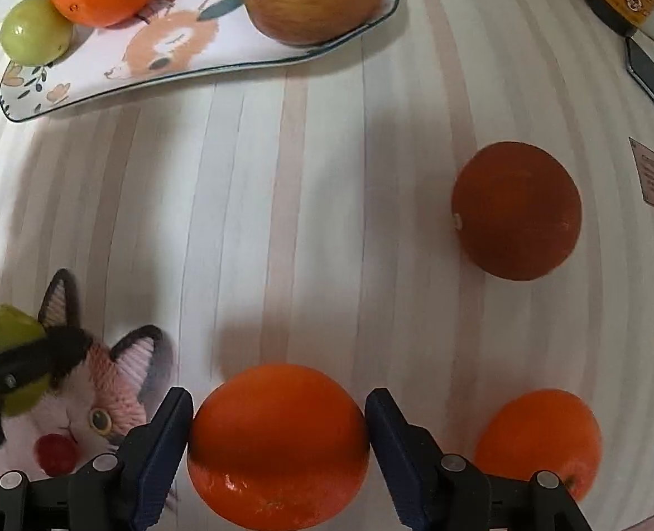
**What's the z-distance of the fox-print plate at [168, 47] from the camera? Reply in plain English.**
It's 16.0 centimeters away.

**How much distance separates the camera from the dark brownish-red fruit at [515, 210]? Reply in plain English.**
The depth is 10.3 centimeters.

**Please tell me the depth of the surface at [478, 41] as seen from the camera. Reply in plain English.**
About 16.8 centimeters from the camera.

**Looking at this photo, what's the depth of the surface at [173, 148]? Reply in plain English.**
About 15.7 centimeters from the camera.

